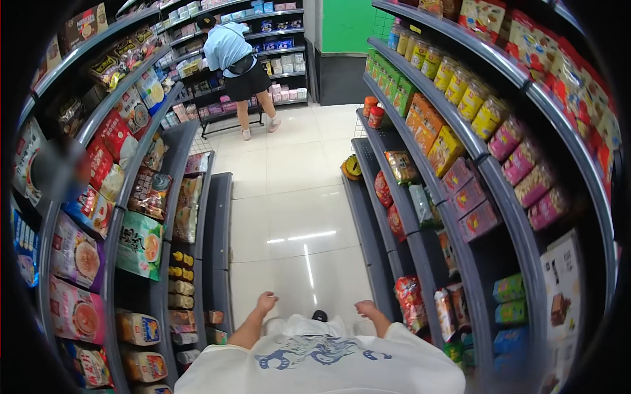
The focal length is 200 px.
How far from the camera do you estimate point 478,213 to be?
0.460 metres

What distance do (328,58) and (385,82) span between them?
155.4 cm

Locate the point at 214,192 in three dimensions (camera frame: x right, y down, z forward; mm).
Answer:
(-951, -41, 1643)

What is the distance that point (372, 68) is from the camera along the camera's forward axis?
3.102 ft

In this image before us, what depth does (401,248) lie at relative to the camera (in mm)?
1099

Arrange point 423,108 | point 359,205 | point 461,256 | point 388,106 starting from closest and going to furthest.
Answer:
point 461,256, point 423,108, point 388,106, point 359,205

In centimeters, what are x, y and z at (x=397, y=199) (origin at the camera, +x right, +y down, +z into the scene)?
(37.8, 1.1, 93.8)

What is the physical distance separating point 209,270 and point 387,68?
65.54 inches

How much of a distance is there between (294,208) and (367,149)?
0.795 m

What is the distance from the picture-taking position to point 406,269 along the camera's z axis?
3.370 feet

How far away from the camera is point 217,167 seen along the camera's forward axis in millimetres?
2038

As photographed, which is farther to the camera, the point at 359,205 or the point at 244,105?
the point at 244,105

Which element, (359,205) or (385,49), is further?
(359,205)

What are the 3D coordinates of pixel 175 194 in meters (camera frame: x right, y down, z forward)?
(-0.787, -0.012, 0.895)

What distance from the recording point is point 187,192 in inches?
48.13

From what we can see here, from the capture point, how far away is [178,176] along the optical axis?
0.952m

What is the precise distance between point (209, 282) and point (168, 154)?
0.931 metres

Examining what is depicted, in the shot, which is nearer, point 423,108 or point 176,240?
point 423,108

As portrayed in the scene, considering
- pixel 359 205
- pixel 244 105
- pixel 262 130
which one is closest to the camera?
pixel 359 205

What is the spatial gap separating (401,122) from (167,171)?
1.315 meters

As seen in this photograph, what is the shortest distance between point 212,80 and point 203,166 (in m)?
1.619

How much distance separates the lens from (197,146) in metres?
1.453

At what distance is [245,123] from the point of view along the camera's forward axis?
6.934 feet
